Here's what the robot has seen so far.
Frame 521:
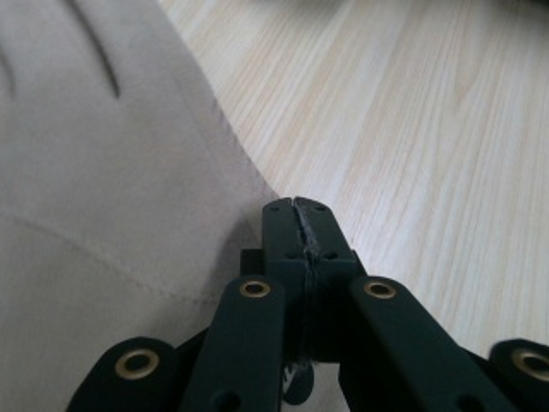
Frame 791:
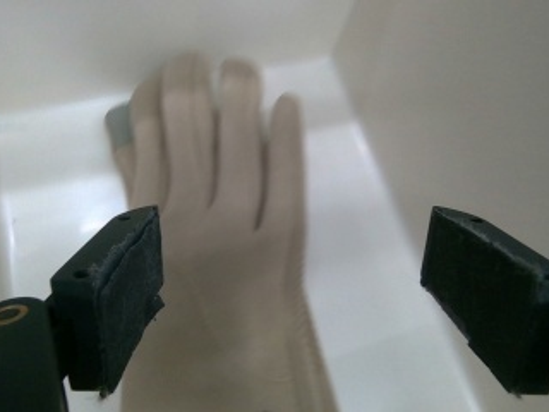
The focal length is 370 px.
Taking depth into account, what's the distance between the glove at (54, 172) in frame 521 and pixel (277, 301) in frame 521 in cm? roughly 8.9cm
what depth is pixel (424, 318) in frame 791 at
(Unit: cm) roughly 23.5cm
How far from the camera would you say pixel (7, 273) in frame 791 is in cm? roughly 20.5cm
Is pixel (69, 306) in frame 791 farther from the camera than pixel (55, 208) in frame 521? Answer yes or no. no
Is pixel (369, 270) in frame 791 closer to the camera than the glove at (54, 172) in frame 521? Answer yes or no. no
